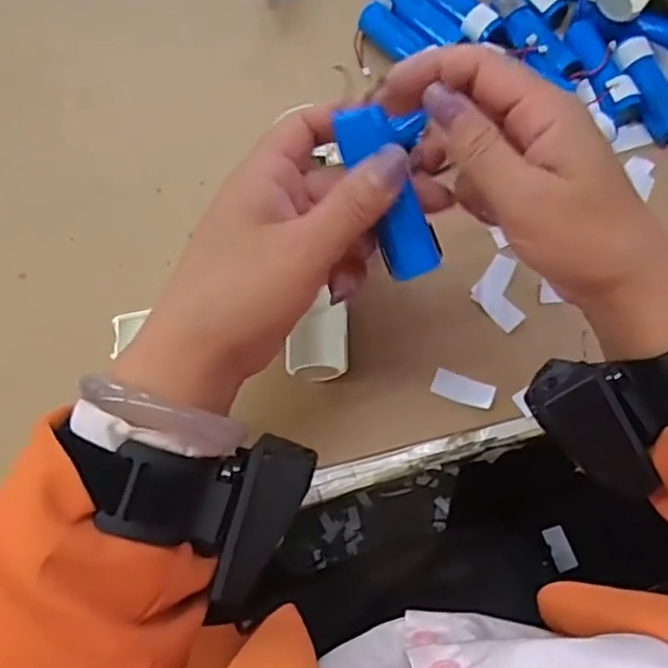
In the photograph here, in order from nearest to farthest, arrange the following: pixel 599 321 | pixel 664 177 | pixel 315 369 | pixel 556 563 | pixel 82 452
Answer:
pixel 82 452, pixel 599 321, pixel 315 369, pixel 664 177, pixel 556 563

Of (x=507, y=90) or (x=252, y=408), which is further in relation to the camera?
(x=252, y=408)

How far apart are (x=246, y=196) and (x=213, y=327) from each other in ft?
0.173

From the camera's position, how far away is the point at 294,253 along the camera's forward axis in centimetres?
26.5

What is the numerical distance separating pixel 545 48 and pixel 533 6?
3.8 centimetres

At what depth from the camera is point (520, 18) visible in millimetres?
455

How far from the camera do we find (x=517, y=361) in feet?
1.288

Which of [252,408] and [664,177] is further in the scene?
[664,177]

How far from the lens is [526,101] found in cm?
27.0

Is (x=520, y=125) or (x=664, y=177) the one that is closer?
(x=520, y=125)

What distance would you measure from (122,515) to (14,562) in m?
0.039

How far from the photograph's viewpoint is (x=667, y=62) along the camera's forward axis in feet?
1.456

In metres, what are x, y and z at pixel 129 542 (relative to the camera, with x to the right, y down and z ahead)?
(-0.076, 0.078, 0.256)

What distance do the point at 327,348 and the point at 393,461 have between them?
73mm

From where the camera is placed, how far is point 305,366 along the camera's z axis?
364mm

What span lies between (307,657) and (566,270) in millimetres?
191

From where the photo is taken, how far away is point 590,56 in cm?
44.6

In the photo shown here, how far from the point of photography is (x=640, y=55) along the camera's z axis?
0.437 metres

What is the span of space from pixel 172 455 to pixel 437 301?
192 millimetres

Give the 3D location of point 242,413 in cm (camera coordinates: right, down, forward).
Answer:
(-4.9, 4.3, 37.0)

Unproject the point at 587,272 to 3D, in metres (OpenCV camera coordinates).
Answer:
(0.101, -0.024, 0.266)

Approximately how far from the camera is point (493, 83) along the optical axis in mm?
277

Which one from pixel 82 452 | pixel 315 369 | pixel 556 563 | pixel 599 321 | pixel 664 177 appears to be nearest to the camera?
pixel 82 452
